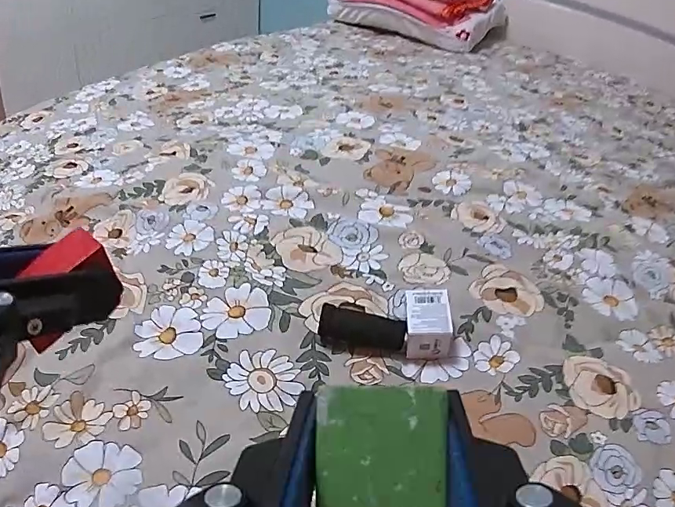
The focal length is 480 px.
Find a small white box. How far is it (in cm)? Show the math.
Location: (432, 331)
Opposite edges: (429, 289), (429, 359)
Size in pixels = 359 − 289 = 70 px
Actual size ≈ 7.0 cm
Depth = focal length × actual size ÷ size in pixels = 480 × 7.0 ÷ 70 = 48.0 cm
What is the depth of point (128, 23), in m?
1.80
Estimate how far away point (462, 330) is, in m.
0.51
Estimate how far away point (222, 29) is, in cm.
230.4
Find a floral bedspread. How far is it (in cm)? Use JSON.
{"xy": [611, 243], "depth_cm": 67.4}
